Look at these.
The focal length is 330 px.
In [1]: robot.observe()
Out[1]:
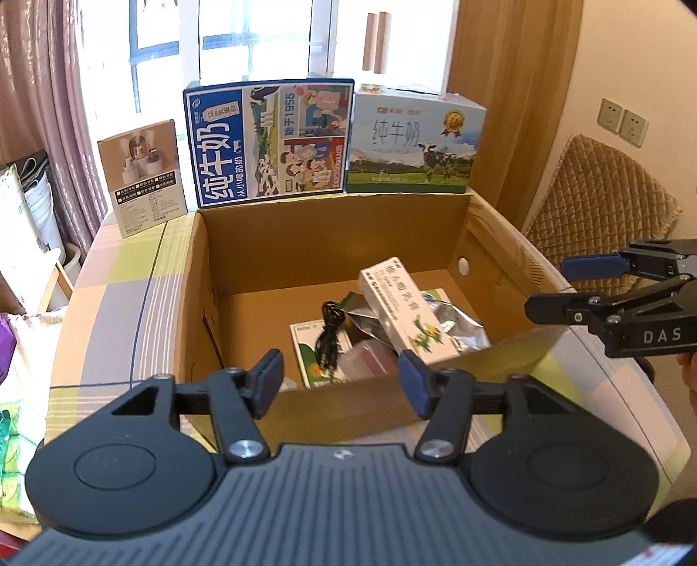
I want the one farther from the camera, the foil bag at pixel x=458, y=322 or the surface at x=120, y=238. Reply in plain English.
Farther: the surface at x=120, y=238
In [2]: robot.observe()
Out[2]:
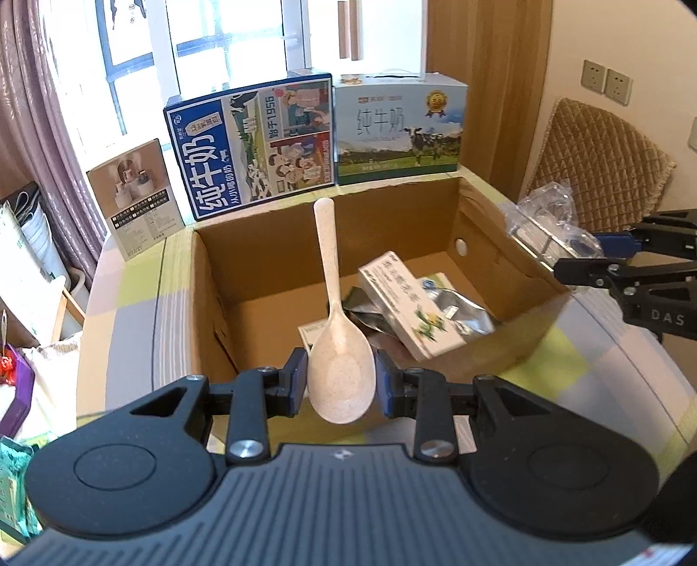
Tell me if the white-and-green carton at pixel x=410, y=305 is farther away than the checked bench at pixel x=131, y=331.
nope
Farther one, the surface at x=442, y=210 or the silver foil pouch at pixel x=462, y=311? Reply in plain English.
I'd go with the surface at x=442, y=210.
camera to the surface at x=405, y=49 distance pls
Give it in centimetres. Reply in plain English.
The camera is 64 centimeters from the surface at x=405, y=49.
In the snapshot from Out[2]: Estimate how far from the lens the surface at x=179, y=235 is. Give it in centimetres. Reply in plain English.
Its depth is about 52 centimeters.
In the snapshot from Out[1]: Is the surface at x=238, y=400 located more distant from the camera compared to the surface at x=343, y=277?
nope
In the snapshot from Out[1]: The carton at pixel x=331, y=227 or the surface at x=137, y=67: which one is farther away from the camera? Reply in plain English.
Looks like the surface at x=137, y=67.
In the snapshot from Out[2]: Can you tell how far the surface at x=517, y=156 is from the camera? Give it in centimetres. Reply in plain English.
93 centimeters or so.
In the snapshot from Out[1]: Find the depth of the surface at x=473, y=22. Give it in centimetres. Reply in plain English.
Roughly 53 centimeters.
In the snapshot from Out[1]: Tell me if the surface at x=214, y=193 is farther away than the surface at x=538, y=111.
nope
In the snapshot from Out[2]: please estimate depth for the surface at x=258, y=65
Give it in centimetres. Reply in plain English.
Looks like 247 centimeters.
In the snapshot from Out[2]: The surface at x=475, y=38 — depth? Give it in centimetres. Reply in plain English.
59 centimeters, roughly.
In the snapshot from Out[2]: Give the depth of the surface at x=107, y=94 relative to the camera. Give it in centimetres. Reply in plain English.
The camera is 191 centimeters from the surface at x=107, y=94.
